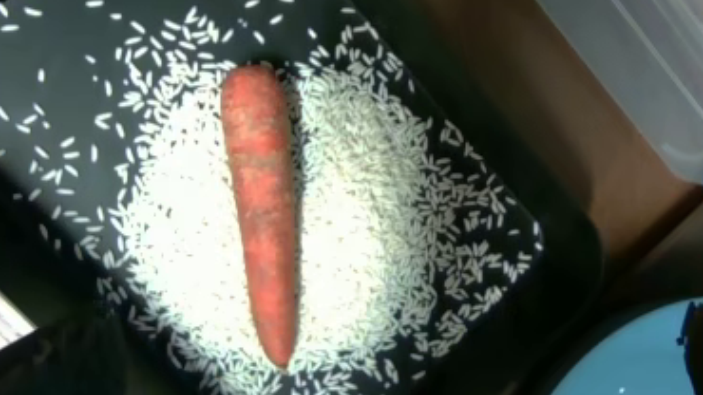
How far must the fingertips go to be at the carrot at x=251, y=101, in inches?
6.8 inches
